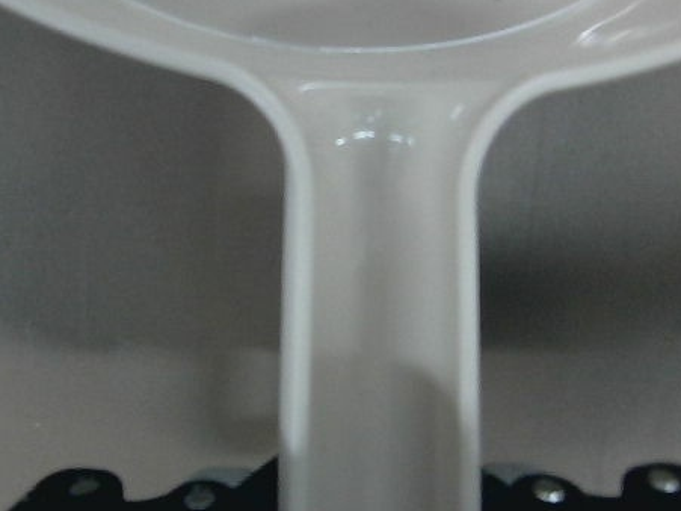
[request] Could you tell me how far apart the spot at pixel x=204, y=377 and the spot at pixel x=366, y=65 really are? (Unit: cm) Don't use digits.
[reply] Nine centimetres
[request] Roughly how much farther back than the spot at pixel x=366, y=65 is the spot at pixel x=204, y=377? (Unit: cm) Don't use digits.
[reply] Three centimetres
[request] How distant is the spot at pixel x=265, y=433 from the spot at pixel x=32, y=198? (Unit: cm) Don't use digits.
[reply] Nine centimetres
[request] Compute the depth of the spot at pixel x=265, y=433 in camera coordinates. (Unit: cm) Don't use digits.
[reply] Twenty centimetres
[request] What's the camera-distance offset of the spot at pixel x=73, y=210 beyond the spot at pixel x=409, y=309? (Unit: cm) Don't use digits.
[reply] Five centimetres
[request] Taking depth into account, what's the distance between the spot at pixel x=409, y=309 and the spot at pixel x=73, y=210? (Unit: cm) Don't use digits.
[reply] Ten centimetres
[request] Estimate depth: the spot at pixel x=32, y=198. (Unit: cm) Don't use digits.
[reply] Eighteen centimetres
